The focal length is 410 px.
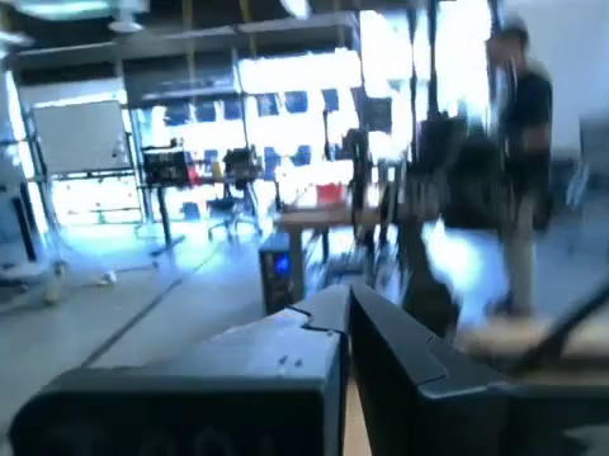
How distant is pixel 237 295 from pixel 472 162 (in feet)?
10.093

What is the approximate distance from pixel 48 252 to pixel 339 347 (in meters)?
5.091

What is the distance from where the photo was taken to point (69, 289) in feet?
12.410

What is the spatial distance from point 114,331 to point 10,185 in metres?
1.944

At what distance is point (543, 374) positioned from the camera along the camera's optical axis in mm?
639

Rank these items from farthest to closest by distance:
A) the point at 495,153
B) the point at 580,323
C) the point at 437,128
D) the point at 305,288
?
the point at 305,288
the point at 580,323
the point at 437,128
the point at 495,153

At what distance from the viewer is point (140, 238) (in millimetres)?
4884

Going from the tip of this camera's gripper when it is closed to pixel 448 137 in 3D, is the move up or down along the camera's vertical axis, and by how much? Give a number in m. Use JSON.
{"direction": "up", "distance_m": 0.129}

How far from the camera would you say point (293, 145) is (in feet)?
15.310

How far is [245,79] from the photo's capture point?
462.7 centimetres

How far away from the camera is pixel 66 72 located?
4.681 m

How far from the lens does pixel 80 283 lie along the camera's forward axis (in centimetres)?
385.7

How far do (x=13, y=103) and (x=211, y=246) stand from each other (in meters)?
2.684

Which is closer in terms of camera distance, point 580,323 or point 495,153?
point 495,153

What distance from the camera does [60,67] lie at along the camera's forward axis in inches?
184.05

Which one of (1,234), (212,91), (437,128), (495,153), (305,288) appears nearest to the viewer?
(495,153)

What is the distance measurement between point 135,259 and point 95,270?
429 millimetres

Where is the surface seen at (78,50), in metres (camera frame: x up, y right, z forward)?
(2.006, -2.549, 4.633)

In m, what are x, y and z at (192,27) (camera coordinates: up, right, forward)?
(2.217, -1.238, 4.543)

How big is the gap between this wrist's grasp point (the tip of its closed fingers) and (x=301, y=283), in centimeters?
218.4

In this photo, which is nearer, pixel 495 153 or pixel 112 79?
pixel 495 153

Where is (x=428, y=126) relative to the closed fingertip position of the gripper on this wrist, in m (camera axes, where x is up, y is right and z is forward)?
(0.146, 0.142, 0.398)

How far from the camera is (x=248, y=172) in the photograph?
15.162ft

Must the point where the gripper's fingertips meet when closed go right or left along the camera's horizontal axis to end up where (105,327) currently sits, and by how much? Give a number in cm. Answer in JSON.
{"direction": "left", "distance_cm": 146.2}

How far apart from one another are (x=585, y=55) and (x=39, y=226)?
558.2 cm

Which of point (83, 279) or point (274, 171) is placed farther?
point (274, 171)

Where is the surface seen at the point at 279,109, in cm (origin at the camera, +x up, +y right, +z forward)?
(132.6, -27.6, 461.6)
